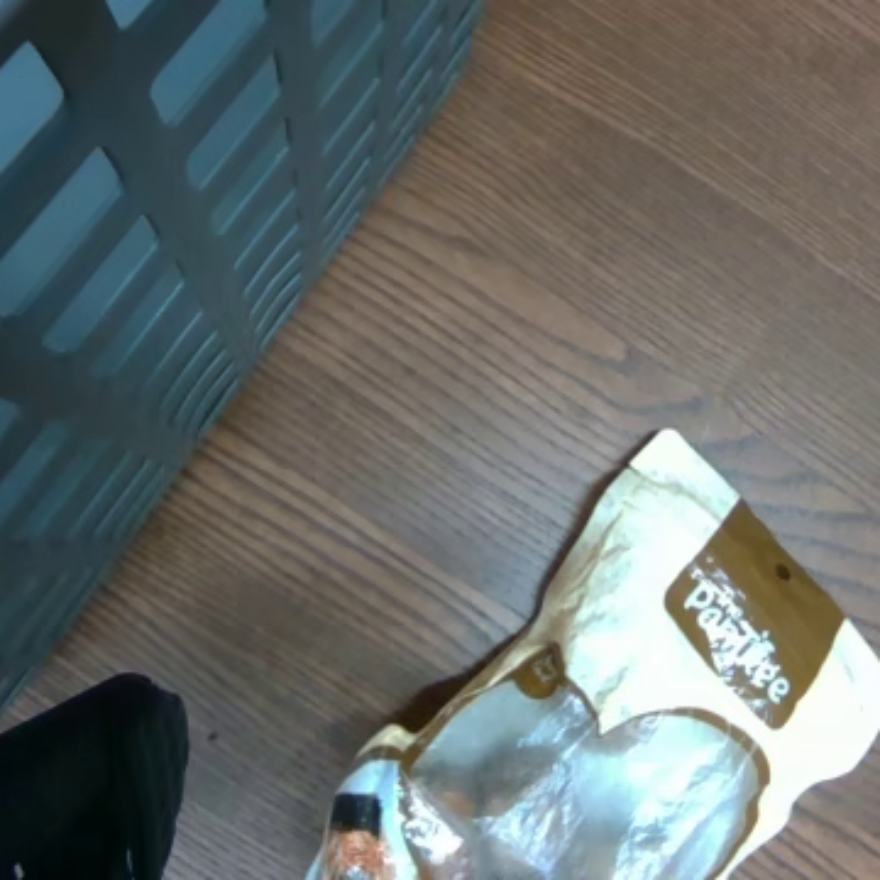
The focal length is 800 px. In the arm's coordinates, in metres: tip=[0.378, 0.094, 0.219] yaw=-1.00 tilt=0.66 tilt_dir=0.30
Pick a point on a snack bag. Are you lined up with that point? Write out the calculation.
Snack bag: pixel (688, 693)
Going straight down, the gripper lands at: (433, 625)
Gap right in the image ≈ 0.092 m
Gap up in the image ≈ -0.023 m
Image right, in the arm's axes = (cos(yaw), sin(yaw)) = (cos(-1.00), sin(-1.00)) = (0.540, -0.841)
Image up, in the arm's axes = (-sin(yaw), cos(yaw)) = (0.841, 0.540)
Move = gap right × image right + gap up × image up = 0.092 × (0.540, -0.841) + (-0.023) × (0.841, 0.540) = (0.030, -0.090) m
Goal = tip + move = (0.378, 0.094) + (0.030, -0.090) = (0.408, 0.004) m
Distance to move = √(0.030² + (-0.090)²) = 0.095 m
Lined up (within 0.02 m)? 0.095 ≥ 0.02, so no
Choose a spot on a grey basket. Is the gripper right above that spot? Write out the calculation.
Grey basket: pixel (74, 191)
Going straight down, the gripper lands at: (433, 625)
Gap right in the image ≈ -0.065 m
Gap up in the image ≈ 0.069 m
Image right, in the arm's axes = (cos(yaw), sin(yaw)) = (cos(-1.00), sin(-1.00)) = (0.540, -0.841)
Image up, in the arm's axes = (-sin(yaw), cos(yaw)) = (0.841, 0.540)
Move = gap right × image right + gap up × image up = -0.065 × (0.540, -0.841) + 0.069 × (0.841, 0.540) = (0.023, 0.092) m
Goal = tip + move = (0.378, 0.094) + (0.023, 0.092) = (0.401, 0.186) m
Distance to move = √(0.023² + 0.092²) = 0.095 m
Lined up (within 0.02 m)? 0.095 ≥ 0.02, so no
